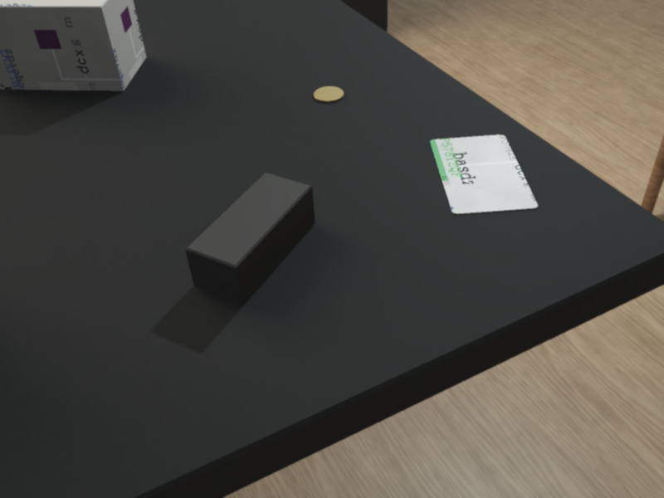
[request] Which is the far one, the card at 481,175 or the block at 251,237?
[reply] card
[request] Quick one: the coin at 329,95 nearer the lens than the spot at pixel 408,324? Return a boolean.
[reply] false
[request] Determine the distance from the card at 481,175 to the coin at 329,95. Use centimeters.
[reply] 15.3
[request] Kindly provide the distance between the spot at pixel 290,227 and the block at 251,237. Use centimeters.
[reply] 3.2
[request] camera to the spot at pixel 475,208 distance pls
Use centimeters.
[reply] 43.3
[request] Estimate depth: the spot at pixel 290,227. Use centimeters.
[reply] 40.1
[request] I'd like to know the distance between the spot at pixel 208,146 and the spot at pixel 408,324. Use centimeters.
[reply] 22.2
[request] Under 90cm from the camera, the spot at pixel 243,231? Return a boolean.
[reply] true
